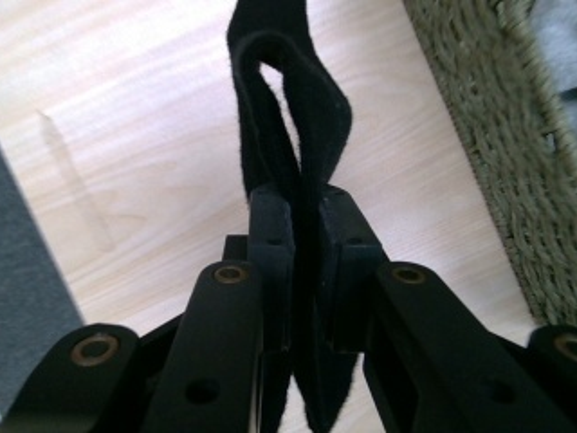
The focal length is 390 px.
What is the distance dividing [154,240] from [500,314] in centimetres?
21.1

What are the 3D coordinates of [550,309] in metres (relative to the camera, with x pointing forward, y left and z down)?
(0.217, -0.142, 0.050)

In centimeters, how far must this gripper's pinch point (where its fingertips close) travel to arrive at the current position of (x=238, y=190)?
12.2

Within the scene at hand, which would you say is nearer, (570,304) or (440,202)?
(570,304)

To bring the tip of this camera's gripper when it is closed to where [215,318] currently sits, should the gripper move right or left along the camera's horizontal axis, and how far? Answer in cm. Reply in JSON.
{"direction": "left", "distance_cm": 1.7}

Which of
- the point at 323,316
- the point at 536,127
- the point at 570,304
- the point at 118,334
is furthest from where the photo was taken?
the point at 570,304

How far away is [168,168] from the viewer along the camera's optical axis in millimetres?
225

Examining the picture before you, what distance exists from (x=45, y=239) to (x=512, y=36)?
0.845 ft

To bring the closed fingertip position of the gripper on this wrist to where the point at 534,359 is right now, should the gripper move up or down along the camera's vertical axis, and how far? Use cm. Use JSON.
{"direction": "down", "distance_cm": 2.0}

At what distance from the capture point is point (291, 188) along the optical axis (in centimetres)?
10.8

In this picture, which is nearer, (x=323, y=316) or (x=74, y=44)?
(x=323, y=316)

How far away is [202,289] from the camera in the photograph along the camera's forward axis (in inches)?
2.85

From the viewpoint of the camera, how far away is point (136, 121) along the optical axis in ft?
0.73

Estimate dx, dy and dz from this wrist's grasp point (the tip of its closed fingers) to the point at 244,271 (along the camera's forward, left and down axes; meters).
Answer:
(-0.033, 0.014, 0.009)

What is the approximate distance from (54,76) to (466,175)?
245 mm

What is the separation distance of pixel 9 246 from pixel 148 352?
3.324 ft

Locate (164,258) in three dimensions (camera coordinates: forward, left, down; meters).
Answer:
(0.229, 0.073, 0.025)

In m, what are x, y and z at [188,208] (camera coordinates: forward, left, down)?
(0.227, 0.059, -0.005)

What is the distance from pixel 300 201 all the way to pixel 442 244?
15.6 centimetres

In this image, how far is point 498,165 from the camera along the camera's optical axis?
20.7cm

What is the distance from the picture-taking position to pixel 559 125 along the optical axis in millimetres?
159

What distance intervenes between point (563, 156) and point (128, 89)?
0.713 ft

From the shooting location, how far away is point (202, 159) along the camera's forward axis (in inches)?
8.89

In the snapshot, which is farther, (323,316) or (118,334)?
(323,316)

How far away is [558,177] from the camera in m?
0.17

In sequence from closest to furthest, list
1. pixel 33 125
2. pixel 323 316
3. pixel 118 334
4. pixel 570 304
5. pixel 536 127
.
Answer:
pixel 118 334 → pixel 323 316 → pixel 536 127 → pixel 570 304 → pixel 33 125

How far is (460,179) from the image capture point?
232 mm
